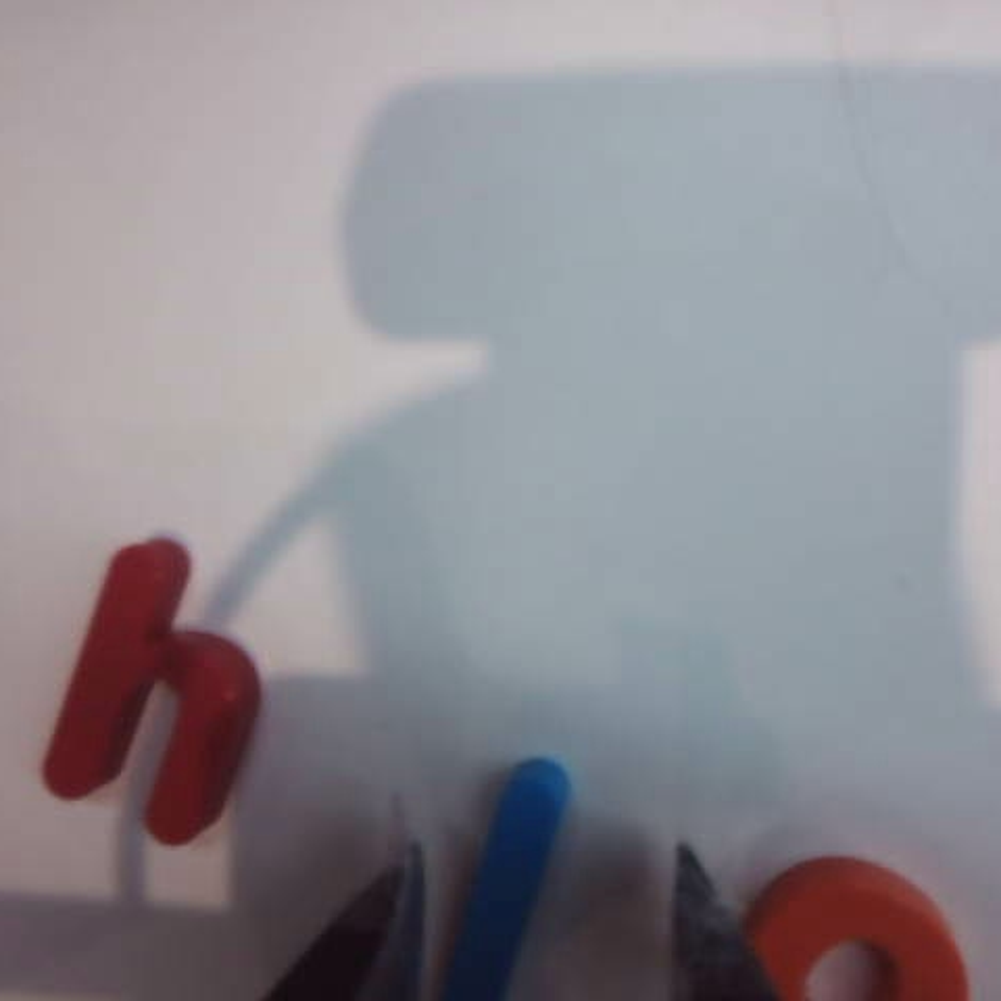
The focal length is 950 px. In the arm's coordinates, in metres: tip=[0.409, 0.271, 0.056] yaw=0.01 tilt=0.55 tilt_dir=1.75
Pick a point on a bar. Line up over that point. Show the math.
Bar: at (507, 879)
Spot straight below the gripper: (561, 834)
Error right in the image ≈ -0.006 m
Error up in the image ≈ -0.005 m
Image right, in the arm's axes = (cos(yaw), sin(yaw)) = (cos(0.01), sin(0.01)) = (1.000, 0.010)
Image up, in the arm's axes = (-sin(yaw), cos(yaw)) = (-0.010, 1.000)
Move = error right * image right + error up * image up = -0.006 * (1.000, 0.010) + (-0.005) * (-0.010, 1.000) = (-0.006, -0.005) m
Target = tip + move = (0.409, 0.271) + (-0.006, -0.005) = (0.403, 0.266) m
Distance to move = sqrt((-0.006)^2 + (-0.005)^2) = 0.008 m
Lined up to begin with (within 0.02 m)? 0.008 < 0.02, so yes
